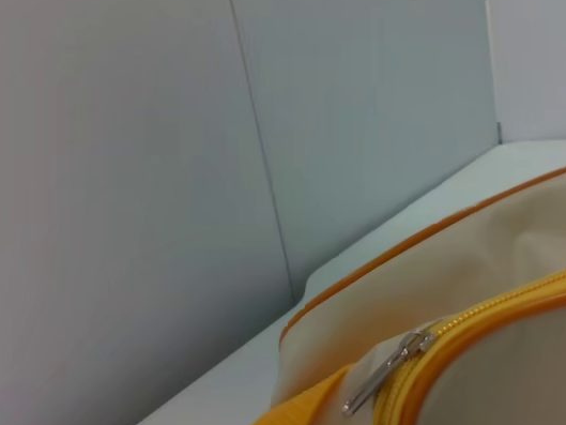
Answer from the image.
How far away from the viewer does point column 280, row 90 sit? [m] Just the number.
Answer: 0.493
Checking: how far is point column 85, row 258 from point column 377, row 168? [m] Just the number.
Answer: 0.299
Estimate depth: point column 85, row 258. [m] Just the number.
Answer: 0.386
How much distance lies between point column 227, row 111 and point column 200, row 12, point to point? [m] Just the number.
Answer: 0.069
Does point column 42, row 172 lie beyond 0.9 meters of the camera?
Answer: No
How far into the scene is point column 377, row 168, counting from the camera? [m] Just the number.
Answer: 0.595
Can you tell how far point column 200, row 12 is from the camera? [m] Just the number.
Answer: 0.430
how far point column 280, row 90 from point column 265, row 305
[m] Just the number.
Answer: 0.167
